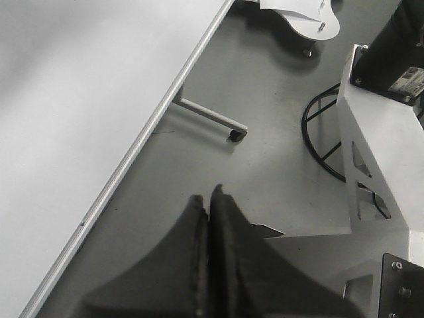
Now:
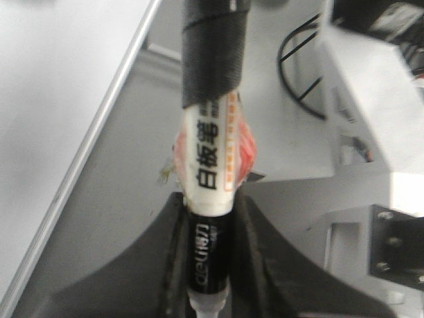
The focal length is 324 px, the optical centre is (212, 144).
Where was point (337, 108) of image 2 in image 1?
[355, 163]
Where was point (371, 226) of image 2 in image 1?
[382, 275]
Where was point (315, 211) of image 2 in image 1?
[331, 267]
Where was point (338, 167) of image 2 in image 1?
[356, 223]
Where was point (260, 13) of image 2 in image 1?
[287, 76]
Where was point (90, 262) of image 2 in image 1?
hidden
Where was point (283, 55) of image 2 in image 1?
[307, 116]
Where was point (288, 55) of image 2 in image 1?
[312, 116]
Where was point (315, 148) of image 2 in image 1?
[336, 210]
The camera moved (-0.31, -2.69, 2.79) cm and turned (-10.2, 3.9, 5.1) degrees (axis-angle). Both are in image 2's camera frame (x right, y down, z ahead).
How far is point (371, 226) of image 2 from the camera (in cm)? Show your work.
Match in image 1: (382, 275)
Lens distortion: small
Without the rotation = (382, 275) rotated by (10.2, -3.9, -5.1) degrees = (355, 196)
Disparity in y = 196 - 226 = -30 px
Pixels from centre = 196 - 144 = 52 px
Depth = (focal length * move down - pixels from centre * move ahead) / disparity = (324 * (-2.69) - 52 * 2.79) / (-30) = (-871.56 - 145.08) / (-30) = -1016.64 / (-30) = 33.9 cm
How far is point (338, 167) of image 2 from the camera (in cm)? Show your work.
Match in image 1: (356, 223)
Lens distortion: small
Without the rotation = (356, 223) rotated by (10.2, -3.9, -5.1) degrees = (331, 151)
Disparity in y = 151 - 167 = -16 px
Pixels from centre = 151 - 144 = 7 px
Depth = (focal length * move down - pixels from centre * move ahead) / disparity = (324 * (-2.69) - 7 * 2.79) / (-16) = (-871.56 - 19.53) / (-16) = -891.09 / (-16) = 55.7 cm
